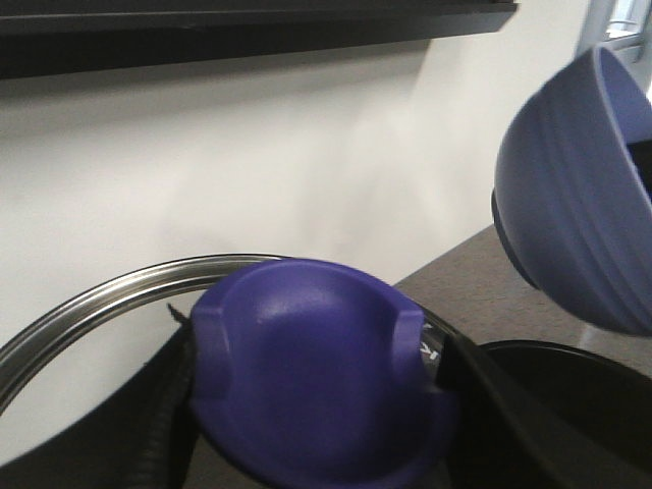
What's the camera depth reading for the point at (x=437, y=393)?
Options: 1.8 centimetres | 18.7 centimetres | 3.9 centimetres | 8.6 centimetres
8.6 centimetres
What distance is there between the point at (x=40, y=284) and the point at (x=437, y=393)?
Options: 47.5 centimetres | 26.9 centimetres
26.9 centimetres
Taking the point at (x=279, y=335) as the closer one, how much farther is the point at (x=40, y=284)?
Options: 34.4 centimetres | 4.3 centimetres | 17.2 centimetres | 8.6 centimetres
17.2 centimetres
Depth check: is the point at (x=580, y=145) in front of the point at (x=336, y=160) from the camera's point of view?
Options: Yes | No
Yes
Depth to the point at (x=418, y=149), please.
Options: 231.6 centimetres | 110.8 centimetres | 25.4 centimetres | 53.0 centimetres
53.0 centimetres
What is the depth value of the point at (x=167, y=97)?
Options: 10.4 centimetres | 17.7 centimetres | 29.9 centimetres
29.9 centimetres
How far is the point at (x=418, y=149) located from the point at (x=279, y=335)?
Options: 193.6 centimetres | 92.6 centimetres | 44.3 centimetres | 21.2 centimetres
44.3 centimetres
